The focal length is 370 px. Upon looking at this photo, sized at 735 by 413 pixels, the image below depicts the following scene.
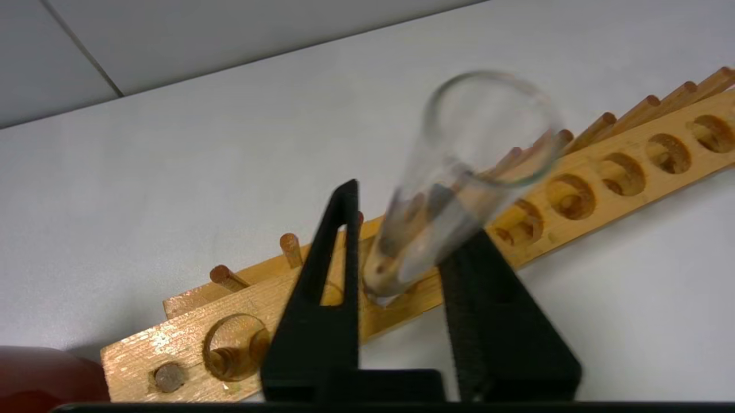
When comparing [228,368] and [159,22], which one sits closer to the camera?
[228,368]

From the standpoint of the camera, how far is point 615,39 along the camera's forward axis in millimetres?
324

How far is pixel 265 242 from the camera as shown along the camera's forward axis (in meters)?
0.23

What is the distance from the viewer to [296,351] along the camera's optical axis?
2.82 inches

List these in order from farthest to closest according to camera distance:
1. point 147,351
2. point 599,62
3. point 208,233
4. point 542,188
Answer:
1. point 599,62
2. point 208,233
3. point 542,188
4. point 147,351

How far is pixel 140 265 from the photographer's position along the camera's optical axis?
22.1 cm

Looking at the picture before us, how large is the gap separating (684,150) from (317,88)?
22.4 centimetres

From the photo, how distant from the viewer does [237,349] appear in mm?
130

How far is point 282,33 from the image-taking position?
27.4cm

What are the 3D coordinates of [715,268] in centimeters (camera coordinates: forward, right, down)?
(25.0, 23.9, 4.4)

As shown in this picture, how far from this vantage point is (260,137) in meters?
0.26

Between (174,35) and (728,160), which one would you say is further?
(174,35)

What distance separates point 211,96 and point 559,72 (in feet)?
0.91

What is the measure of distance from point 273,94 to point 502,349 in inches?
9.81

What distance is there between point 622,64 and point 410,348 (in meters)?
0.30

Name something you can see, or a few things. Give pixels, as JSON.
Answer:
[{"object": "tube", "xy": [459, 172]}]

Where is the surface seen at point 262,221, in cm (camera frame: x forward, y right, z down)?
(23.6, -6.5, 1.1)

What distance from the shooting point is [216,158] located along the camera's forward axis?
25.0cm
